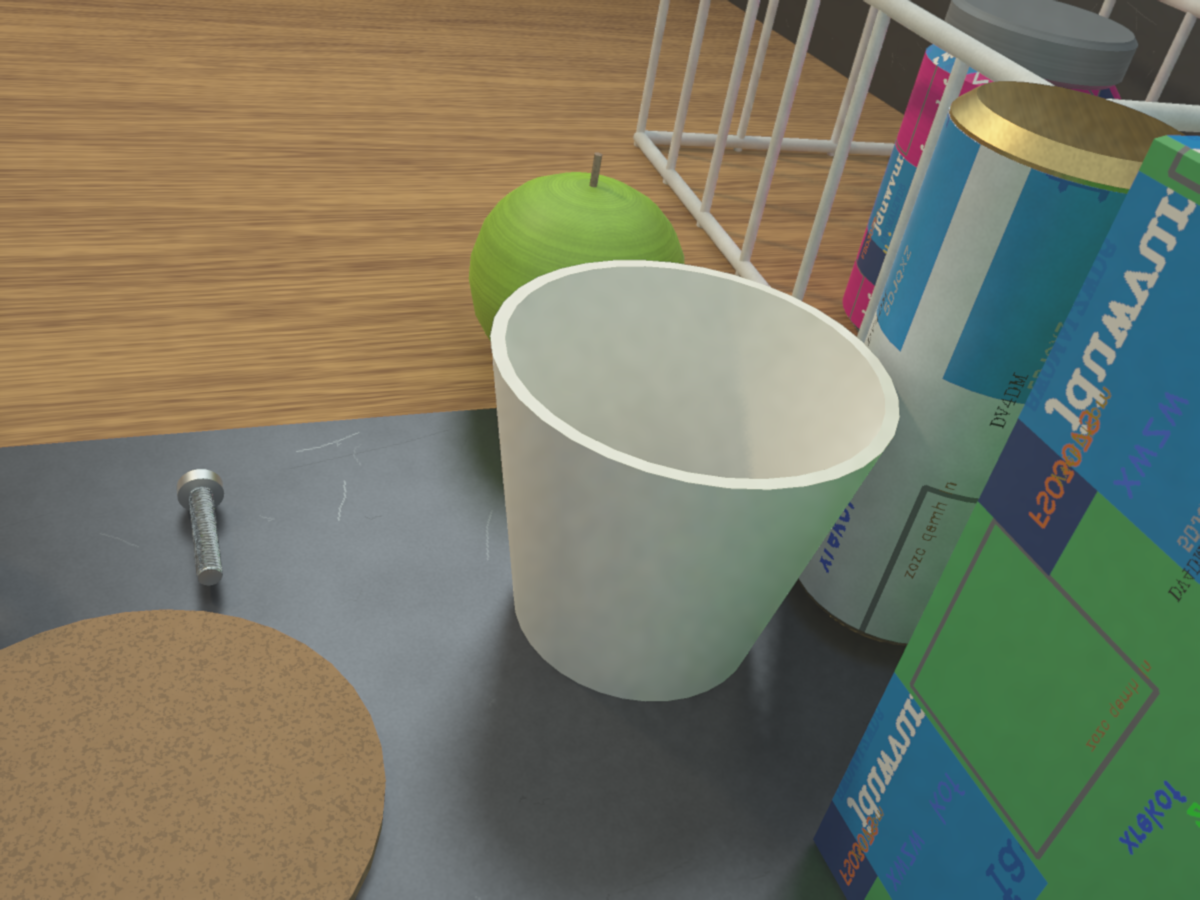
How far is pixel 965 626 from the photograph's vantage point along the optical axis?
0.174 meters

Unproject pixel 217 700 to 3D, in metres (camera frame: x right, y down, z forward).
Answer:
(-0.082, 0.054, 0.224)

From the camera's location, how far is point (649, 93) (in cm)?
52.4

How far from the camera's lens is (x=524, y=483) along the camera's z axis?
0.719 feet

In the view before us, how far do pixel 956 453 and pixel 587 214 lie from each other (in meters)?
0.134

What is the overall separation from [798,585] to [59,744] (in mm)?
183

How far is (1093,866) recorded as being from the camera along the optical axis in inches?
6.02

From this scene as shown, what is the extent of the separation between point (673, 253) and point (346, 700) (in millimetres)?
170

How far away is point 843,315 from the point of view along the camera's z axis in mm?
426

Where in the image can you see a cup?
(687, 398)

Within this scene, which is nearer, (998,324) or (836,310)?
(998,324)

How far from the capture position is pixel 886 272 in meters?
0.338

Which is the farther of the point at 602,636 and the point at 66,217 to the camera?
the point at 66,217

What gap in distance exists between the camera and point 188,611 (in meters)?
0.242

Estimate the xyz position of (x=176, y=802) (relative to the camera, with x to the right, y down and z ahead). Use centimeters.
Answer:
(-8.2, 6.8, 20.4)

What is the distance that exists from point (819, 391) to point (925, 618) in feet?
0.272

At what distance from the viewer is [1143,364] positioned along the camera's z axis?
137 millimetres

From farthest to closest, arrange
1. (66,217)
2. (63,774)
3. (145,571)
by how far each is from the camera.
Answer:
(66,217), (145,571), (63,774)
